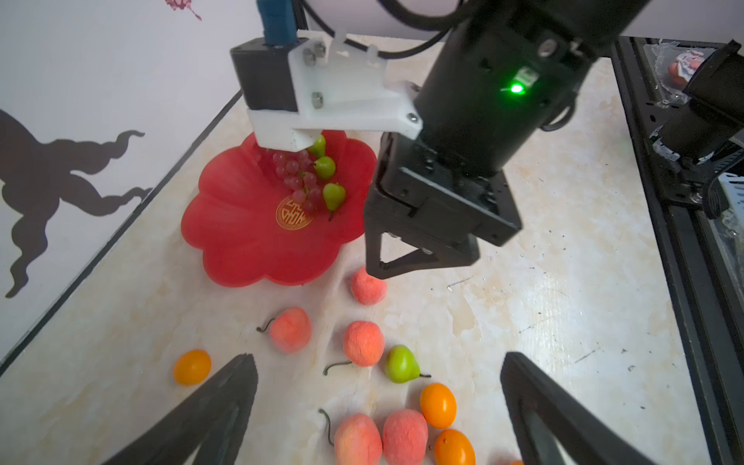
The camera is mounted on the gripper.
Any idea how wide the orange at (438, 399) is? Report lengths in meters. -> About 0.032 meters.
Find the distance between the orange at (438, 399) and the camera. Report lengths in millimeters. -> About 234 millimeters.
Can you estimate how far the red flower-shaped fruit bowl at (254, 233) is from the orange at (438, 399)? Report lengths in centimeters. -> About 29.3 centimeters.
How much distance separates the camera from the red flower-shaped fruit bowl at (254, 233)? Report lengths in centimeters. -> About 36.3 centimeters.
